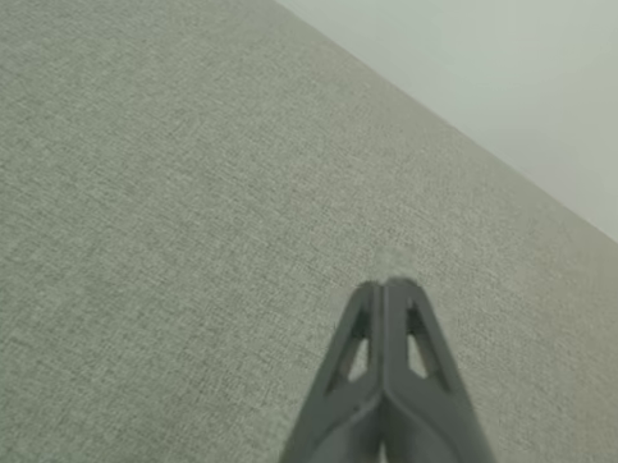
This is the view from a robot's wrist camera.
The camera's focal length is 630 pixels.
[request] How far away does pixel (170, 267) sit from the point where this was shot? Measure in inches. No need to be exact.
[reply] 9 in.
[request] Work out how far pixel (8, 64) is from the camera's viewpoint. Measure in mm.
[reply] 258 mm.
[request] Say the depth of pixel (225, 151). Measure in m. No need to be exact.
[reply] 0.28 m.
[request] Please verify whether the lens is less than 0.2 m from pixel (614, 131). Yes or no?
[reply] No.
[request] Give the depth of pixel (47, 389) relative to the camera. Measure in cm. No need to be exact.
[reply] 17 cm.
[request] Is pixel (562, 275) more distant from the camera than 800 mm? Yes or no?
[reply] No.
